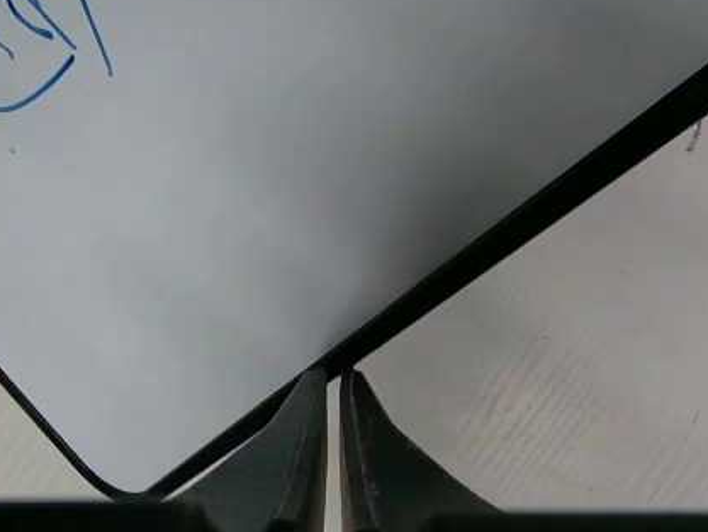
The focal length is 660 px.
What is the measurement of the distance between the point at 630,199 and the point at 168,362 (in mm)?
160

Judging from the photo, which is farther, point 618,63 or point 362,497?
point 618,63

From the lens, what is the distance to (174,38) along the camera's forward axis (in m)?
0.133

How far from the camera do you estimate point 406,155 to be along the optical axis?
0.121 m

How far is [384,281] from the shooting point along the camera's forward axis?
0.134 metres

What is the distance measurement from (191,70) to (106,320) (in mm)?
79

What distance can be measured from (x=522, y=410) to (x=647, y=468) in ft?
0.154

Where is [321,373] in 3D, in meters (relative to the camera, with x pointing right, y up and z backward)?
(-0.007, -0.024, -0.144)

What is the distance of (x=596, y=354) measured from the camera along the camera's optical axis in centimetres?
22.8

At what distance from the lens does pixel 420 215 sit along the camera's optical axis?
0.124m

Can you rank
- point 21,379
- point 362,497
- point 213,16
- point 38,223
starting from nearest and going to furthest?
point 362,497
point 213,16
point 38,223
point 21,379

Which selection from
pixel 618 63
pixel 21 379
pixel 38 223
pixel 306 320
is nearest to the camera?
pixel 618 63

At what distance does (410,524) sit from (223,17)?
99mm

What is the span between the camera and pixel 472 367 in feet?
0.758

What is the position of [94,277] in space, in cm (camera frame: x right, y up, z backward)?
(-6.9, -0.3, -17.4)

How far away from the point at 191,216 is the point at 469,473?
14.1cm

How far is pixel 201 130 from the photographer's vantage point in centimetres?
13.9

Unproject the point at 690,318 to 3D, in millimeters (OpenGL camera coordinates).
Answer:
(114, -18, -225)

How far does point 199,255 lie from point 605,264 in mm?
142

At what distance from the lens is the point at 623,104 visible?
10.2 centimetres

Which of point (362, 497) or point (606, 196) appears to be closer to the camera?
point (362, 497)

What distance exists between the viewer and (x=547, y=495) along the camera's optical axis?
0.749 feet

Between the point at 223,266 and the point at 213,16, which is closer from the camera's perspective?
the point at 213,16
